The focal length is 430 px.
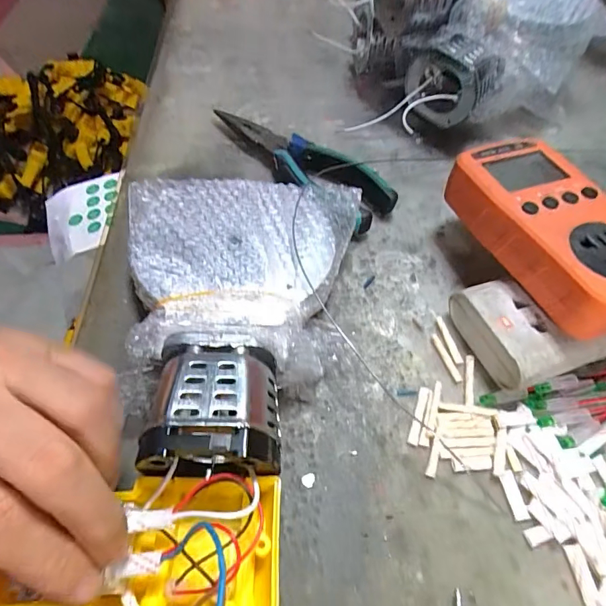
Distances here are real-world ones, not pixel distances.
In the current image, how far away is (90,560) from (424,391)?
0.554ft

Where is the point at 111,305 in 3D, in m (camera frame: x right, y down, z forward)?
(-0.112, 0.001, 0.254)

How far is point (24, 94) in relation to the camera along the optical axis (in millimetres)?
1130

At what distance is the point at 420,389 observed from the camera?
236 mm

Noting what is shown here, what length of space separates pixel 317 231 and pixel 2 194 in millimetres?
1326

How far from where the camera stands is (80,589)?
13.9 cm

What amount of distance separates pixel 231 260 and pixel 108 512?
14.2cm

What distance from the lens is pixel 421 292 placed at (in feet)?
0.902

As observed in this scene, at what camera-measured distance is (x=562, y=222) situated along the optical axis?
0.751ft

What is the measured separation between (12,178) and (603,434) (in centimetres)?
142.2

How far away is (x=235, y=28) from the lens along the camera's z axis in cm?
42.6

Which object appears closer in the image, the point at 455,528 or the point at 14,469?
the point at 14,469

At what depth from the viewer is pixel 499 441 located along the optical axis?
0.222 m

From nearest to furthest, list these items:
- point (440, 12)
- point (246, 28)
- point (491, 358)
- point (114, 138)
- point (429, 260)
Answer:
point (491, 358)
point (429, 260)
point (440, 12)
point (246, 28)
point (114, 138)

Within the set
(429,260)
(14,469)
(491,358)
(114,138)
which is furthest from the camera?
(114,138)

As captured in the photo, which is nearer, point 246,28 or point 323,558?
point 323,558

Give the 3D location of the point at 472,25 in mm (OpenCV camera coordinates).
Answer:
(125, -204, 319)

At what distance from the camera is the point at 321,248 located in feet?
0.821

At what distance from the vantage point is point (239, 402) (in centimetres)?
17.8

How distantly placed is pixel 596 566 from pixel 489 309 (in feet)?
0.408

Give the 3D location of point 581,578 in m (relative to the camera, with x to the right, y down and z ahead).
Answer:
(0.123, 0.122, 0.192)

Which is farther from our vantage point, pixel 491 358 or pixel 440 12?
pixel 440 12

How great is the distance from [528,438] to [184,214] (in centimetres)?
22.9
